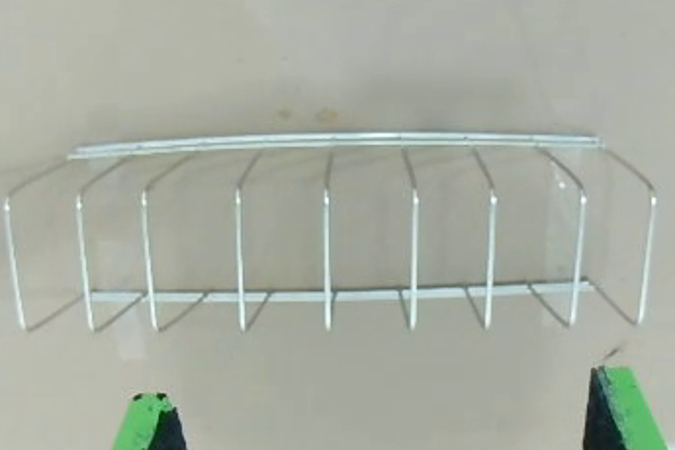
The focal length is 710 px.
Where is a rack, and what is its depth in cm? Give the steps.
Pixel: (382, 184)
Edges: (329, 134), (330, 328)
Size in pixels = √((330 − 329)² + (328 − 134)²) = 194 px
Actual size ≈ 11.2 cm
Depth = focal length × actual size / size in pixels = 710 × 11.2 / 194 = 41.0 cm
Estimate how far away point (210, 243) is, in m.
0.399
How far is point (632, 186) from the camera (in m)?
0.404
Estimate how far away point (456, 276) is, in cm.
41.2
